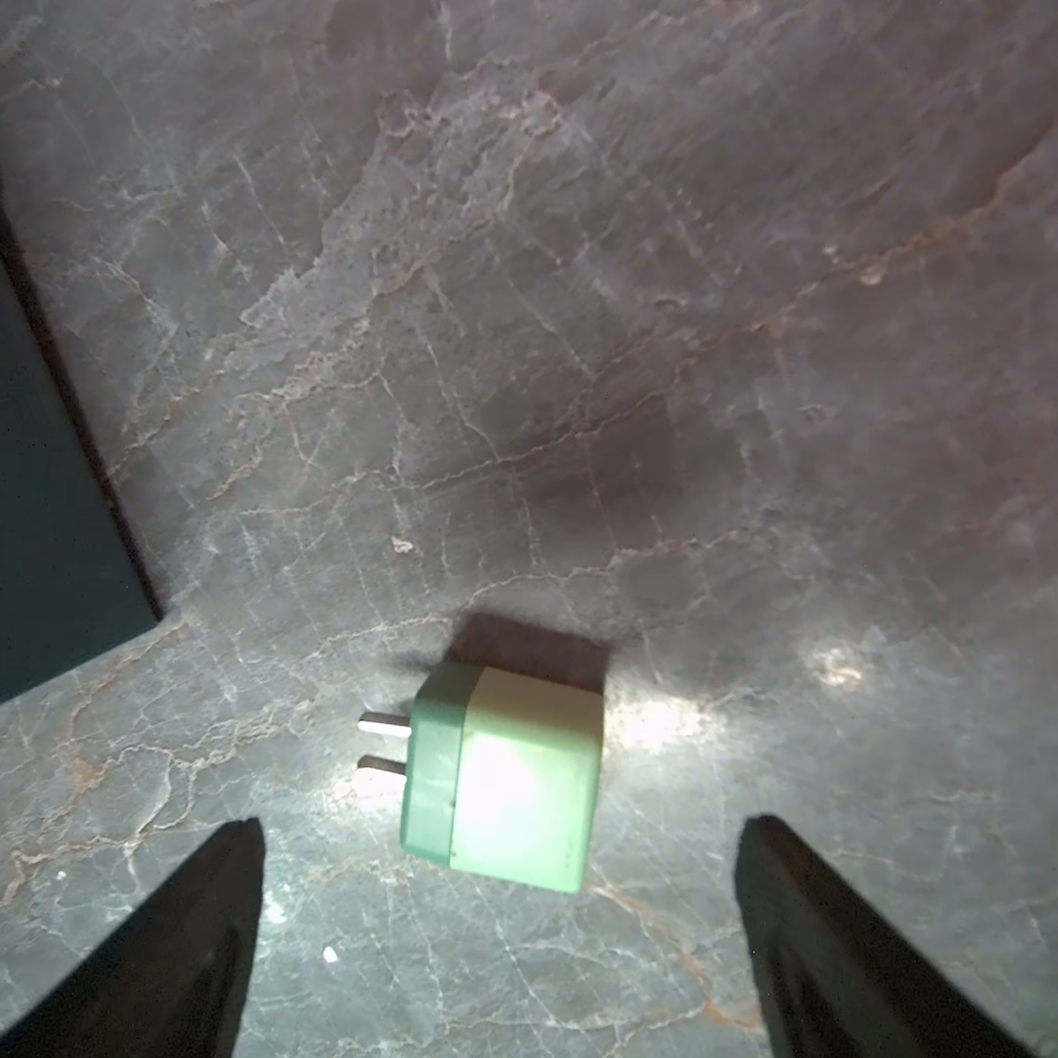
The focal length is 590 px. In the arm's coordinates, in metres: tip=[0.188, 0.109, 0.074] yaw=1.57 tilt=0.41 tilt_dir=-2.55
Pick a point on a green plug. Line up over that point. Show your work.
Green plug: at (504, 736)
Where the gripper would land: (538, 734)
Offset right in the image ~ -0.007 m
Offset up in the image ~ -0.001 m
Image right, in the arm's axes = (cos(yaw), sin(yaw)) = (cos(1.57), sin(1.57)) = (0.001, 1.000)
Image up, in the arm's axes = (-sin(yaw), cos(yaw)) = (-1.000, 0.001)
Move = offset right * image right + offset up * image up = -0.007 * (0.001, 1.000) + (-0.001) * (-1.000, 0.001) = (0.001, -0.007) m
New position = tip + move = (0.188, 0.109) + (0.001, -0.007) = (0.189, 0.102) m
Distance to move = sqrt(0.001**2 + (-0.007)**2) = 0.007 m
Lined up before the move (within 0.02 m)? 0.007 < 0.02, so yes
